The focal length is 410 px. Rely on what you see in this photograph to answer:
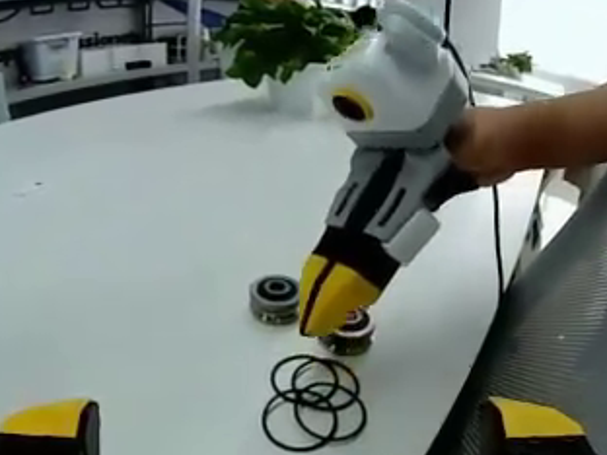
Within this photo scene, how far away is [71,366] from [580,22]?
243.45 inches

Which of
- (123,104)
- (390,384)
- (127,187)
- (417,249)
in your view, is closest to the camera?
(417,249)

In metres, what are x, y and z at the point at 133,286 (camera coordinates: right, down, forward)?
(-0.148, 0.052, 0.335)

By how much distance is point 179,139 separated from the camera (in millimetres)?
740

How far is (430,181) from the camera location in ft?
0.730

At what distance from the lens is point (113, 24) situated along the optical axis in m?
2.482

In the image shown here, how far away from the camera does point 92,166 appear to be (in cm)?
59.7

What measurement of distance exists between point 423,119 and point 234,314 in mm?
202

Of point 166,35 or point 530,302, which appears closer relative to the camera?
point 530,302

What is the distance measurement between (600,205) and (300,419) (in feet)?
1.005

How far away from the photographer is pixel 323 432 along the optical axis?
0.728 ft

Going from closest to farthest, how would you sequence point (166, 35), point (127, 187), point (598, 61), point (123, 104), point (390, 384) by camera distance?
point (390, 384), point (127, 187), point (123, 104), point (166, 35), point (598, 61)

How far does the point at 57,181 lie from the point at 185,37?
2.674 metres

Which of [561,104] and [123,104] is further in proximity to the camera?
[123,104]

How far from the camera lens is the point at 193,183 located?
0.547 metres

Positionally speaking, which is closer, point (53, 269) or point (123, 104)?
point (53, 269)

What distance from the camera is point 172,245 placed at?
0.401 metres

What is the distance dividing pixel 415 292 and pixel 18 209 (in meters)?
0.494

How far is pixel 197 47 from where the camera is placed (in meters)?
2.529

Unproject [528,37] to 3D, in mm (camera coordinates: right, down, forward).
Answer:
(3076, -2590, 4609)

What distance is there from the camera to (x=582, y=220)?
1.041 feet

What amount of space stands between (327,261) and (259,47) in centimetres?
79.8

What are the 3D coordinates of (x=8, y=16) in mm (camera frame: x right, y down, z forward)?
(-1838, -1299, 1822)
